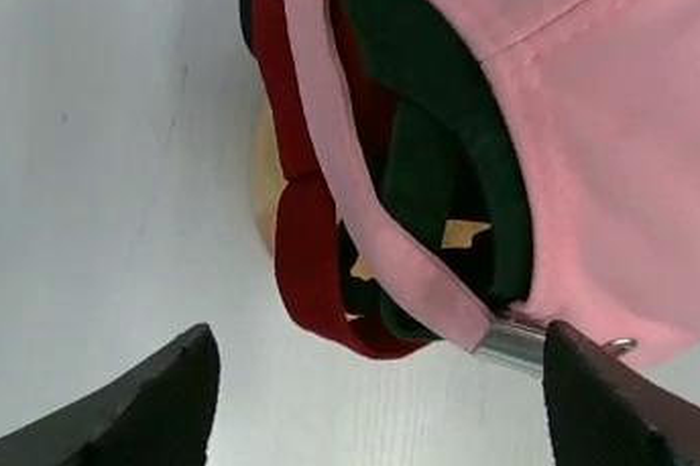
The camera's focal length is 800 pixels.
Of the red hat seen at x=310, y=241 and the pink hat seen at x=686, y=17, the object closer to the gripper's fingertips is the red hat.
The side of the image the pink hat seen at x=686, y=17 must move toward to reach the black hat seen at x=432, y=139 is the left.
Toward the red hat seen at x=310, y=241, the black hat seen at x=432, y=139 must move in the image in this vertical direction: down.
